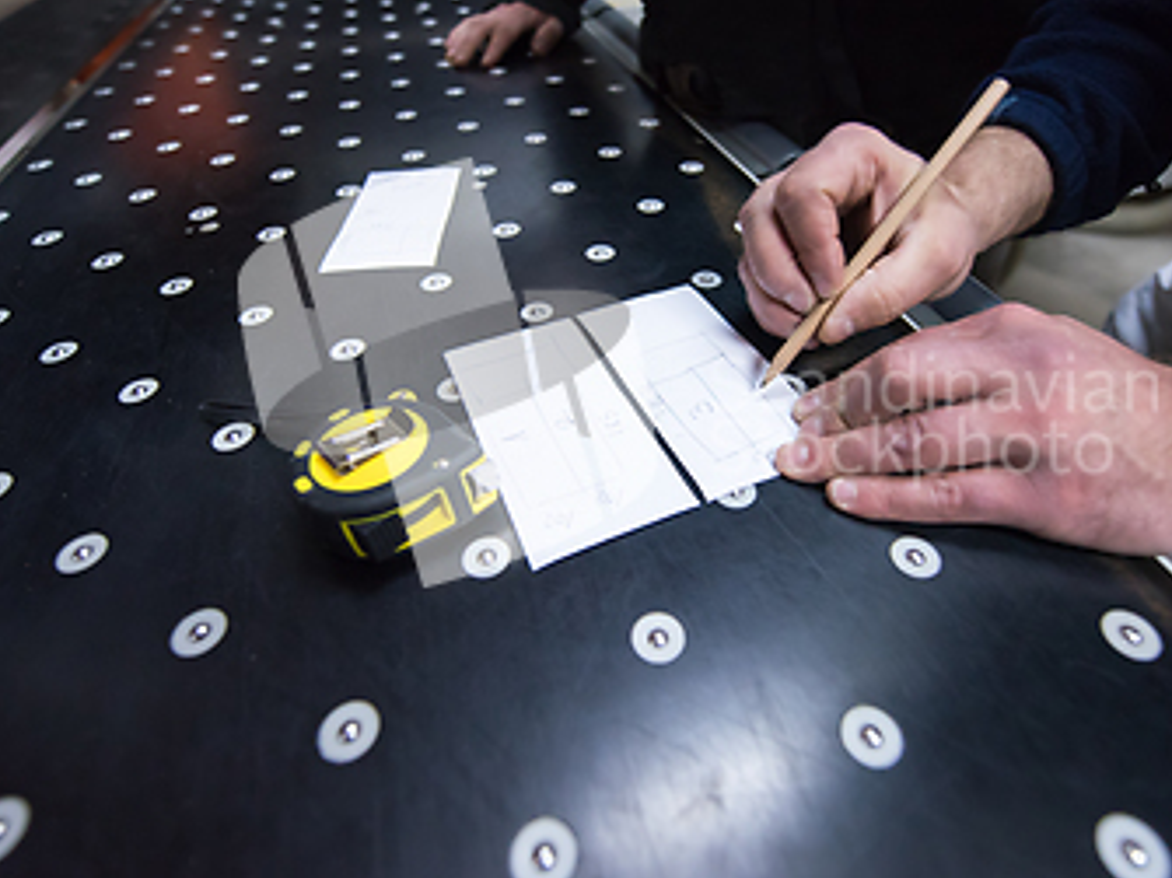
Judging by the image, how wide do you think the yellow tape measure is? In cm, please. Round it.
=> Just about 7 centimetres.
How far away does the yellow tape measure sit from the point where this was shot? In cm, please. Round it.
=> About 29 centimetres.
